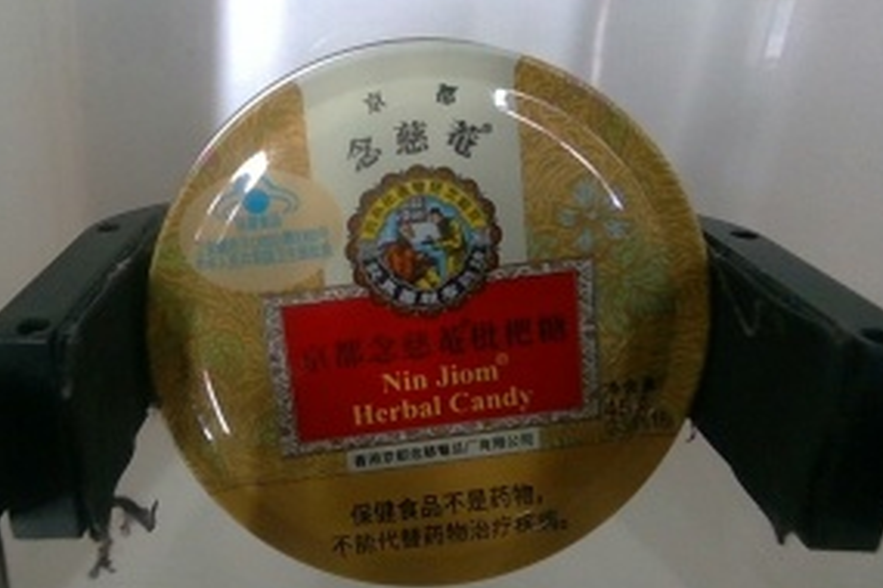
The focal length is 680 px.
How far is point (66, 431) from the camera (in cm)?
6.8
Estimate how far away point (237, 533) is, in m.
0.195
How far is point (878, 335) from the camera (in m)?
0.068
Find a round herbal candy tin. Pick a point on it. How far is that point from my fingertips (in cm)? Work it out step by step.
Where the fingertips would meet: at (399, 258), depth ≈ 11.2 cm
Round herbal candy tin: at (432, 267), depth ≈ 7.8 cm
Ahead = object depth − fingertip depth = 7.8 − 11.2 = -3.4 cm
Right of the fingertips ≈ 0.1 cm
Down from the fingertips ≈ -0.1 cm
Distance = √(ahead² + right² + down²) = √((-3.4)² + 0.1² + (-0.1)²) = 3.4 cm
